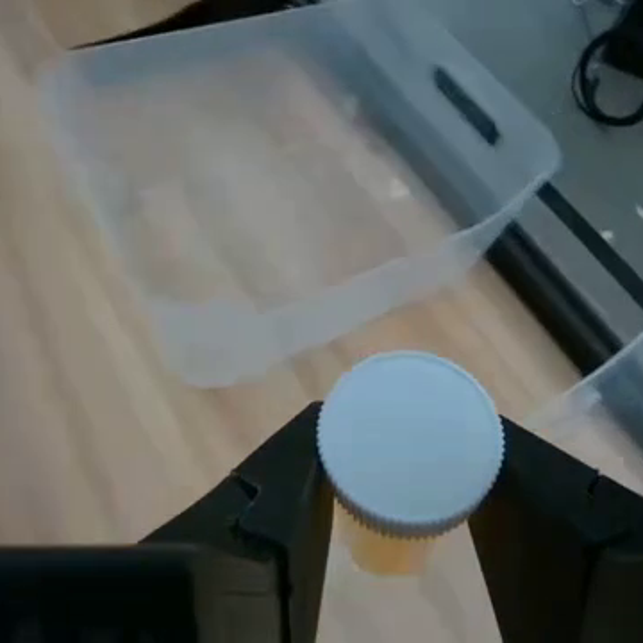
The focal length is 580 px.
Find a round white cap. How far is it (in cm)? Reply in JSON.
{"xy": [409, 449], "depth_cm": 7.6}
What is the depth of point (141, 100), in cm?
34.5
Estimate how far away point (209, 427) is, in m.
0.249
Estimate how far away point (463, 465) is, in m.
0.075
